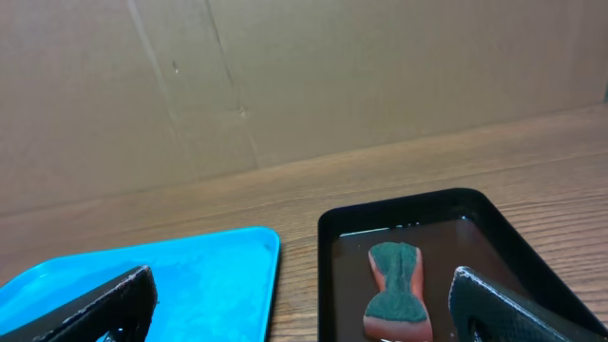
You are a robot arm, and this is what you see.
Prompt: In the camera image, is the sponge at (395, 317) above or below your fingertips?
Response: Below.

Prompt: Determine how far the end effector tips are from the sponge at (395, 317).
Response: Roughly 18.9 centimetres.

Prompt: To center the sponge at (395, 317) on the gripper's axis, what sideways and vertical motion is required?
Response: Right 7.5 centimetres, down 13.9 centimetres.

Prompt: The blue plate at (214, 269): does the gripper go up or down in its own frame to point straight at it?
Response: Down.

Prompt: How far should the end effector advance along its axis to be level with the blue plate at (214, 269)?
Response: Roughly 22.9 centimetres.

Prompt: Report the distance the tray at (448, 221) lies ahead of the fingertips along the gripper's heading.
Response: Roughly 23.5 centimetres.

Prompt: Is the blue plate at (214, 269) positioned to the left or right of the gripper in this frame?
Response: Left.

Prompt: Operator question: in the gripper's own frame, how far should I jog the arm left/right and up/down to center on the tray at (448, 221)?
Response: Right 17.3 centimetres, down 13.6 centimetres.

